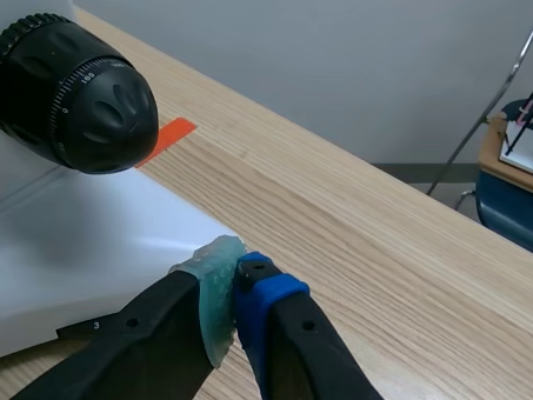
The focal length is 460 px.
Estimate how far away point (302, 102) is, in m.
1.22
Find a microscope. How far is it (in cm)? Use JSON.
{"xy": [71, 234], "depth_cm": 23.4}
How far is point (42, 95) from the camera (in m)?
0.17
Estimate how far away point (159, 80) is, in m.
0.42
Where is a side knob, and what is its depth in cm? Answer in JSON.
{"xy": [71, 93], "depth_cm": 17.0}
